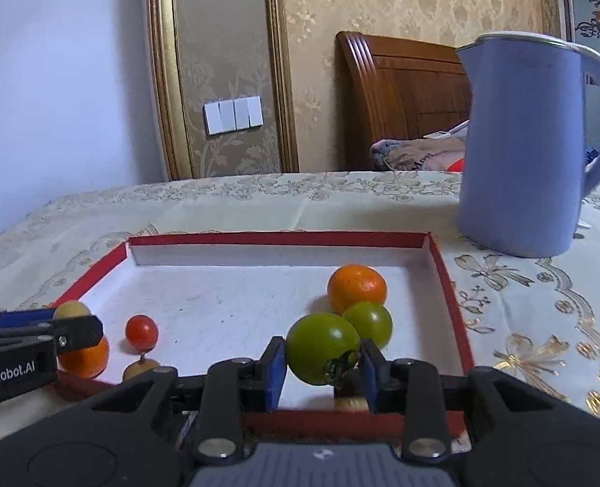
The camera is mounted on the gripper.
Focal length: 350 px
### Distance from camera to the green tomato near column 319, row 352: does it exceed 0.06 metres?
Yes

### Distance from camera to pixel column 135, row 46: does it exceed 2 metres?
No

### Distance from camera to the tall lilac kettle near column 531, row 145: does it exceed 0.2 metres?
Yes

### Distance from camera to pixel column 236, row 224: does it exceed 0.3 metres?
Yes

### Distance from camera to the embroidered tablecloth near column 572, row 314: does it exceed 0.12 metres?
Yes

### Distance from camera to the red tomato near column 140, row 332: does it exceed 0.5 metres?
No

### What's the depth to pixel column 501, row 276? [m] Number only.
0.291

